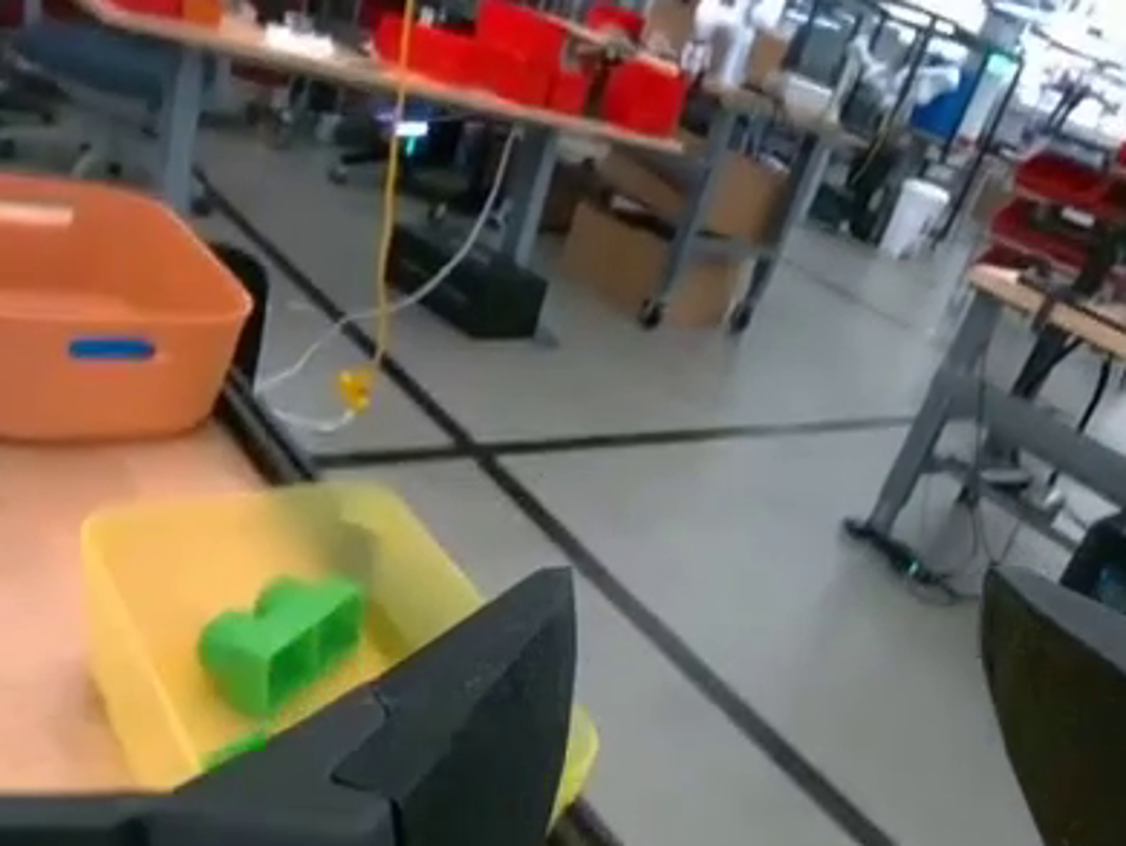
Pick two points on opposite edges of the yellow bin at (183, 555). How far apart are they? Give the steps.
Real size ≈ 13.2 cm
Edges: (96, 672), (406, 505)
Size in the image = sqrt((406 - 96)^2 + (672 - 505)^2) = 352 px
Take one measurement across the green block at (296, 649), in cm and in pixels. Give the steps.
Real size ≈ 4.0 cm
Edges: (258, 599), (318, 677)
Size in the image = sqrt((318 - 258)^2 + (677 - 599)^2) = 98 px
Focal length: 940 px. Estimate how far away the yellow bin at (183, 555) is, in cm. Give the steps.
Depth = focal length * real size / size in the image = 940 * 13.2 / 352 = 35.2 cm
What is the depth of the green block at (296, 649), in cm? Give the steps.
Depth = focal length * real size / size in the image = 940 * 4.0 / 98 = 38.4 cm
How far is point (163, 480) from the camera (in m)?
0.479
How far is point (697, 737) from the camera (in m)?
1.709
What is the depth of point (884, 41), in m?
4.648
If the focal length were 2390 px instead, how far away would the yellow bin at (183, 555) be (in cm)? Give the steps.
Depth = focal length * real size / size in the image = 2390 * 13.2 / 352 = 89.6 cm
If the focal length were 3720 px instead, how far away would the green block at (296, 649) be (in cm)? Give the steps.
Depth = focal length * real size / size in the image = 3720 * 4.0 / 98 = 151.8 cm
